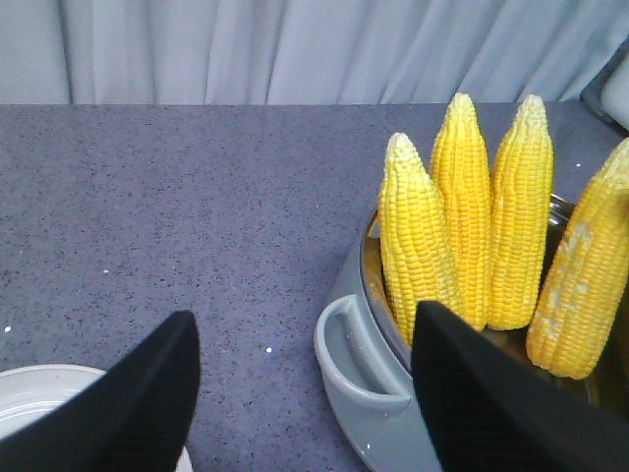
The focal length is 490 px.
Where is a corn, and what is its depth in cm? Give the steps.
Position in the image: (523, 166)
Edges: (518, 326), (524, 101)
Apparent span = sqrt((524 - 518)^2 + (326 - 101)^2) = 225 px
Real span: about 17.1 cm
Distance from the camera = focal length * real span / apparent span = 490 * 17.1 / 225 = 37.2 cm
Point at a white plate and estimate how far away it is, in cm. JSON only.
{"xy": [33, 390], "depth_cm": 32.8}
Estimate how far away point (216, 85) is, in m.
0.624
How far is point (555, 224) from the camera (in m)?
0.406
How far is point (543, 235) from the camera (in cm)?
37.0
